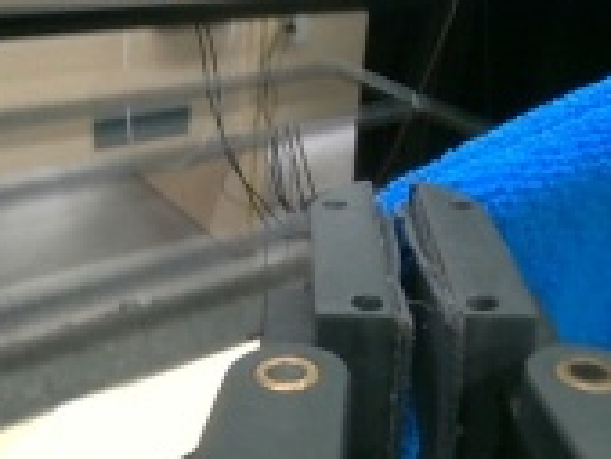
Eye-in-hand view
1. How far back from the lens is the point at (x=74, y=359) (meters)? Round it.
1.5
2. Estimate depth: the point at (x=66, y=131). Use meters. Round it.
1.5
3. Who's closer to the camera, the point at (x=497, y=384) or the point at (x=609, y=5)?
point at (x=497, y=384)
4. What's the depth to the point at (x=63, y=211) (meters)? Round it.
2.0
5. How much distance separates the camera from the point at (x=66, y=95) (meters)? Round it.
1.5
6. Measure the straight-line distance from the point at (x=66, y=131) to the point at (x=334, y=337). Use meters. Round it.
1.5
7. what is distance between the point at (x=497, y=384) and the point at (x=66, y=95)
Use meters. Round it.
1.5
